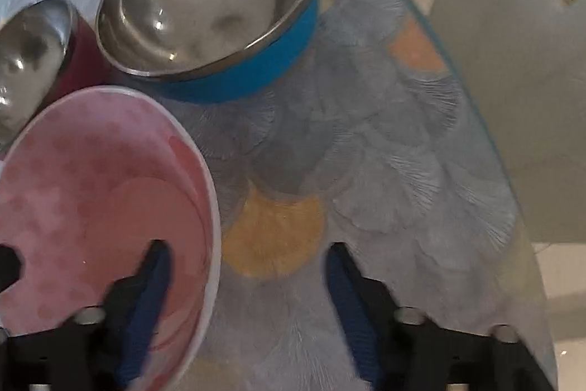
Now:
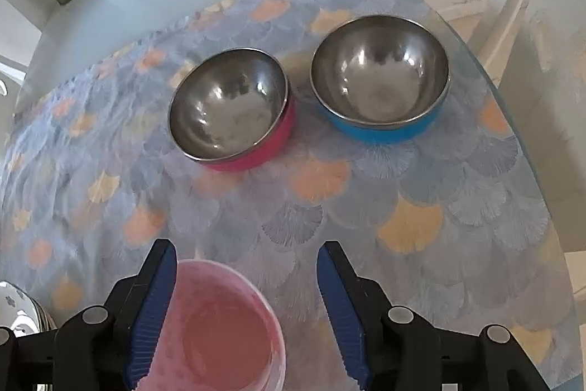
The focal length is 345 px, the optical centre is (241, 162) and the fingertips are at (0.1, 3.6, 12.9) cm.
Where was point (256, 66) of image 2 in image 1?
[51, 18]
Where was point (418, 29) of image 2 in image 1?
out of view
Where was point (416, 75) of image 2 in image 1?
out of view
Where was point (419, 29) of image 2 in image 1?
out of view
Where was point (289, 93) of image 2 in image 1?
[71, 44]
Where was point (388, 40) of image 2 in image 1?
out of view
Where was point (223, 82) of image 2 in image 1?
[20, 47]
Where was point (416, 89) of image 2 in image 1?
[270, 6]
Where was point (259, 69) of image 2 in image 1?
[55, 22]
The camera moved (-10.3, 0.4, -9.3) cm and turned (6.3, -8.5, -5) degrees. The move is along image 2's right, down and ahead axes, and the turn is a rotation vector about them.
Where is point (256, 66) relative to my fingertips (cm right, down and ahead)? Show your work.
Same point in image 1: (51, 18)
Lens distortion: too large to triangulate
Estimated depth ≈ 31.4 cm
Right of the camera ≈ 1.4 cm
Down from the camera ≈ -9.0 cm
From the fingertips = (right, down, depth) - fingertips = (1.4, -9.0, 31.4) - (0.1, 3.6, 12.9) = (1.3, -12.6, 18.5) cm
Between the fingers? no
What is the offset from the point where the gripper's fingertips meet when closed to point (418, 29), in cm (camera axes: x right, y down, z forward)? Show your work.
Same point in image 1: out of view, so can't triangulate
Estimated depth ≈ 25.3 cm
Right of the camera ≈ 15.3 cm
Down from the camera ≈ -11.4 cm
From the fingertips = (right, down, depth) - fingertips = (15.3, -11.4, 25.3) - (0.1, 3.6, 12.9) = (15.2, -15.0, 12.4) cm
Between the fingers? no
